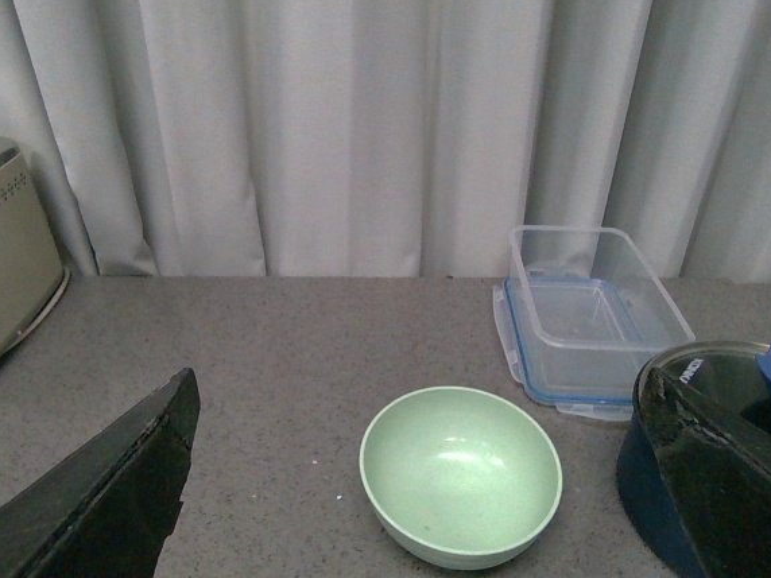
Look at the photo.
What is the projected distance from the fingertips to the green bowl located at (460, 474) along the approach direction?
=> 19.8cm
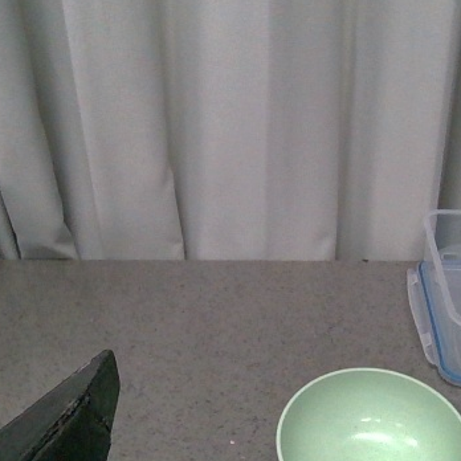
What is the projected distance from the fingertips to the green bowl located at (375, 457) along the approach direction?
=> 19.6cm
